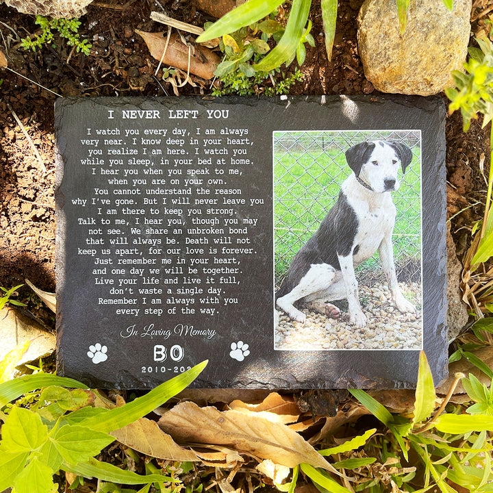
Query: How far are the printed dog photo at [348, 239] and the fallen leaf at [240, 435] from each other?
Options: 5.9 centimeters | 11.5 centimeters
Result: 11.5 centimeters
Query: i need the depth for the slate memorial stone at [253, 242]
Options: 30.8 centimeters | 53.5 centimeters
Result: 30.8 centimeters
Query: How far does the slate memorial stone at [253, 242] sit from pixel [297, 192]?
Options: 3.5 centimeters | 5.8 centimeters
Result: 3.5 centimeters
